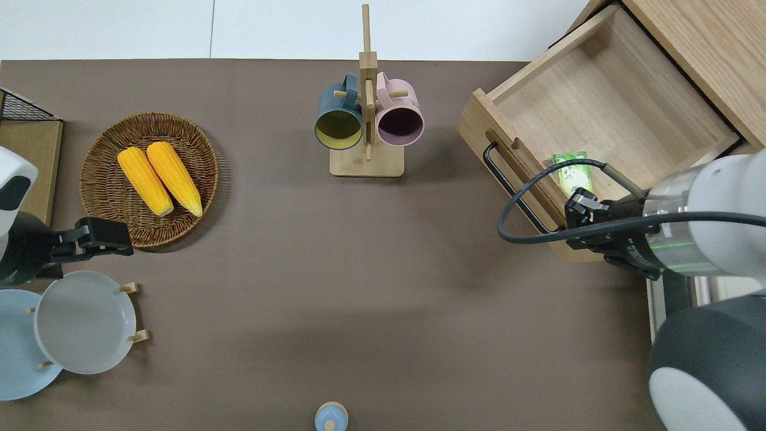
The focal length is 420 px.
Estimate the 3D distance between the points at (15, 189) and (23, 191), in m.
0.007
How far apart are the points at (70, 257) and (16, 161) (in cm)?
13.4
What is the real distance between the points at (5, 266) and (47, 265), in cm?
6.4
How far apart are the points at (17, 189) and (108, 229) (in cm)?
10.8
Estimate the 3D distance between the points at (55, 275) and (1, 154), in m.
0.219
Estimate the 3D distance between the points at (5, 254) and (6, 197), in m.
0.057
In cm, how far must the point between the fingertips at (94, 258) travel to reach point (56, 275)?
4.4
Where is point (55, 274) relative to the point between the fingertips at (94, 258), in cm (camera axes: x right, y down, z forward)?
-3.8, 1.8, -1.4
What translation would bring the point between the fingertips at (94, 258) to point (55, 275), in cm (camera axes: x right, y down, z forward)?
-3.8, 1.8, -1.4
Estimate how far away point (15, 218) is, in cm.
37.7
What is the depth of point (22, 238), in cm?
37.6
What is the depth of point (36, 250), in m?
0.390
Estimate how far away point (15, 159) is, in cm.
34.7
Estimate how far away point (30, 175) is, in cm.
35.3
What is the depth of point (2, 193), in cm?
33.6
